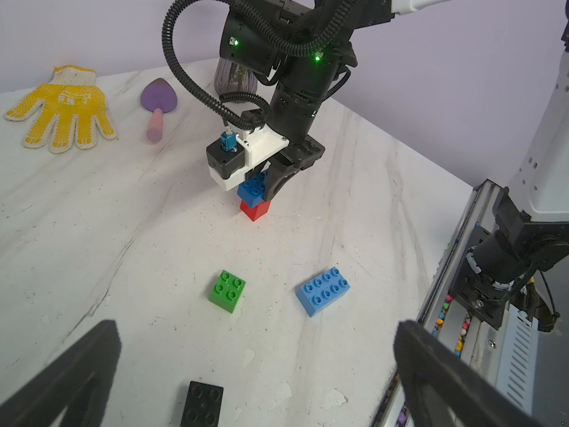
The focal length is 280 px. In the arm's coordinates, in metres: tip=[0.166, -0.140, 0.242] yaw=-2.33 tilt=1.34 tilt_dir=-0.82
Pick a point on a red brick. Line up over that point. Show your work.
Red brick: at (255, 210)
Where the gripper would land: below the image
Gap right in the image ≈ 0.040 m
Gap up in the image ≈ 0.247 m
Image right, in the arm's axes = (cos(yaw), sin(yaw)) = (cos(-2.33), sin(-2.33)) = (-0.688, -0.725)
Image up, in the arm's axes = (-sin(yaw), cos(yaw)) = (0.725, -0.688)
Move = gap right × image right + gap up × image up = 0.040 × (-0.688, -0.725) + 0.247 × (0.725, -0.688) = (0.152, -0.199) m
New position = tip + move = (0.166, -0.140) + (0.152, -0.199) = (0.318, -0.339) m
Distance to move = √(0.152² + (-0.199)²) = 0.250 m
Lined up to begin with (within 0.02 m)? 0.250 ≥ 0.02, so no
